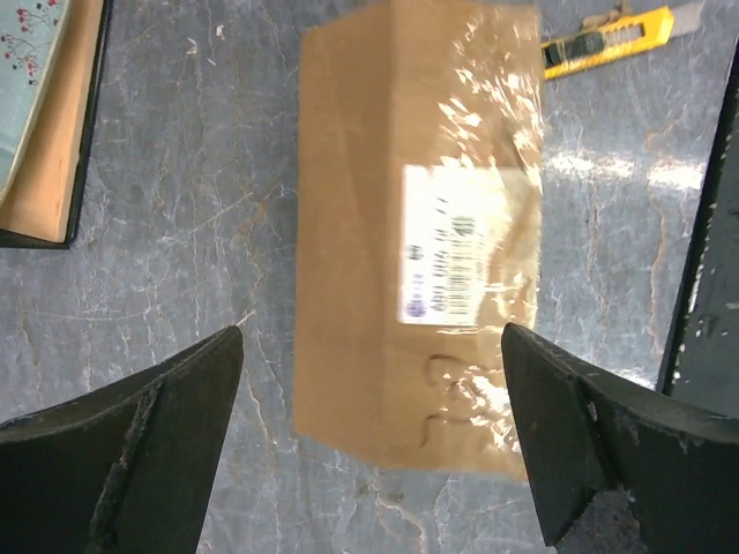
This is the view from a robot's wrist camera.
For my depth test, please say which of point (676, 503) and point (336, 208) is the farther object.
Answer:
point (336, 208)
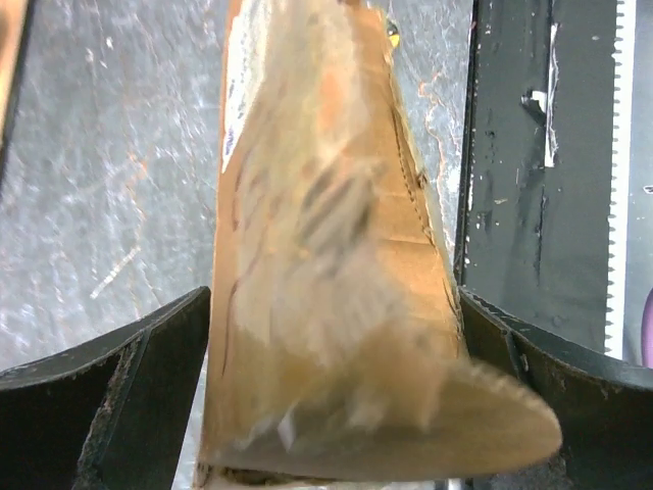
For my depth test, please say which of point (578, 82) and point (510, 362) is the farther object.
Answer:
point (578, 82)
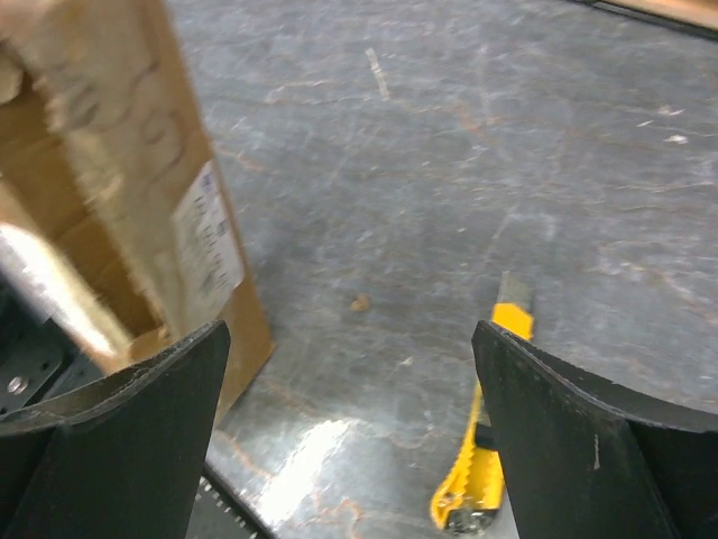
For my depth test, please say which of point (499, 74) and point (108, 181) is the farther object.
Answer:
point (499, 74)
